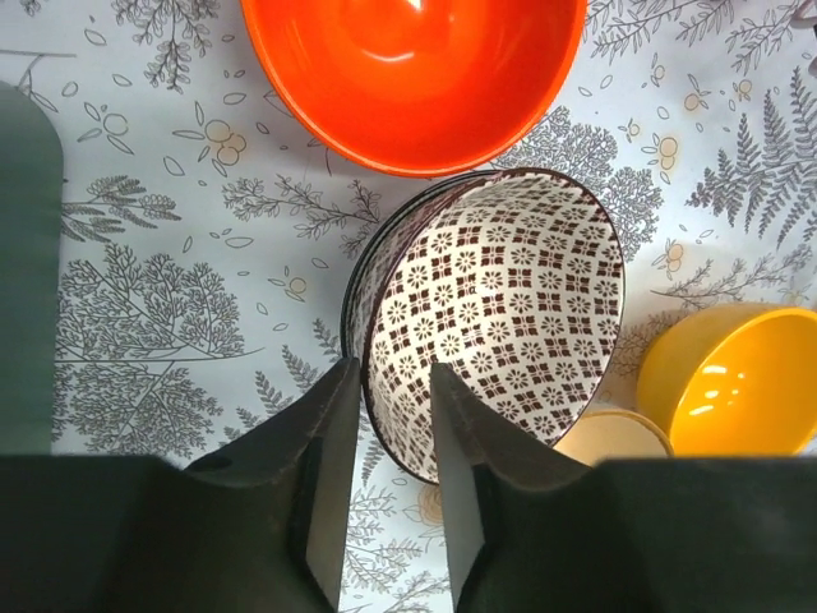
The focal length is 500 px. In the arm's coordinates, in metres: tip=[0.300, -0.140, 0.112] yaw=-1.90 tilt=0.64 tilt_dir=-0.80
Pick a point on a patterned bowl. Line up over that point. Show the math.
Patterned bowl: pixel (503, 286)
Where the gripper would land: (332, 291)
Error right in the image ≈ 0.068 m
Error up in the image ≈ 0.006 m
Image right, in the arm's axes = (cos(yaw), sin(yaw)) = (cos(-1.90), sin(-1.90)) = (-0.323, -0.946)
Image up, in the arm's axes = (-sin(yaw), cos(yaw)) = (0.946, -0.323)
Move = error right × image right + error up × image up = 0.068 × (-0.323, -0.946) + 0.006 × (0.946, -0.323) = (-0.016, -0.066) m
Target = tip + move = (0.300, -0.140) + (-0.016, -0.066) = (0.284, -0.206) m
Distance to move = √((-0.016)² + (-0.066)²) = 0.068 m
Lined up to begin with (within 0.02 m)? 0.068 ≥ 0.02, so no
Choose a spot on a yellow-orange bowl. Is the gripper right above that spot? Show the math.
Yellow-orange bowl: pixel (728, 377)
Where the gripper would land: (332, 291)
Error right in the image ≈ 0.228 m
Error up in the image ≈ -0.064 m
Image right, in the arm's axes = (cos(yaw), sin(yaw)) = (cos(-1.90), sin(-1.90)) = (-0.323, -0.946)
Image up, in the arm's axes = (-sin(yaw), cos(yaw)) = (0.946, -0.323)
Move = error right × image right + error up × image up = 0.228 × (-0.323, -0.946) + (-0.064) × (0.946, -0.323) = (-0.134, -0.195) m
Target = tip + move = (0.300, -0.140) + (-0.134, -0.195) = (0.166, -0.335) m
Distance to move = √((-0.134)² + (-0.195)²) = 0.237 m
Lined up (within 0.02 m)? 0.237 ≥ 0.02, so no
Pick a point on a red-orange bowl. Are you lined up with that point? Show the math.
Red-orange bowl: pixel (418, 88)
Where the gripper would land: (332, 291)
Error right in the image ≈ 0.028 m
Error up in the image ≈ 0.085 m
Image right, in the arm's axes = (cos(yaw), sin(yaw)) = (cos(-1.90), sin(-1.90)) = (-0.323, -0.946)
Image up, in the arm's axes = (-sin(yaw), cos(yaw)) = (0.946, -0.323)
Move = error right × image right + error up × image up = 0.028 × (-0.323, -0.946) + 0.085 × (0.946, -0.323) = (0.071, -0.054) m
Target = tip + move = (0.300, -0.140) + (0.071, -0.054) = (0.371, -0.194) m
Distance to move = √(0.071² + (-0.054)²) = 0.089 m
Lined up (within 0.02 m)? 0.089 ≥ 0.02, so no
